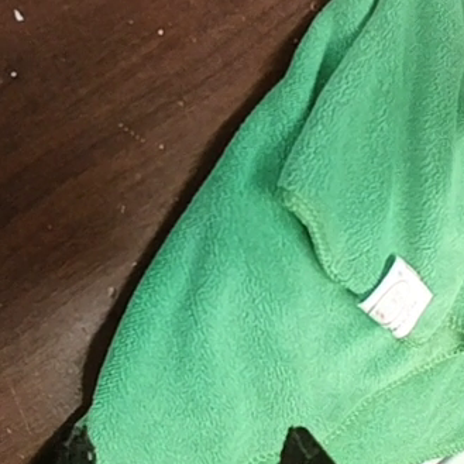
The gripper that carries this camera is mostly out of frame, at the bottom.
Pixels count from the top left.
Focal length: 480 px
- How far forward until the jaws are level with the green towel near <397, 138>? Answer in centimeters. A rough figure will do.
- I'd say 10 centimeters.
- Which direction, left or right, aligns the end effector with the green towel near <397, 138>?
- That's right.
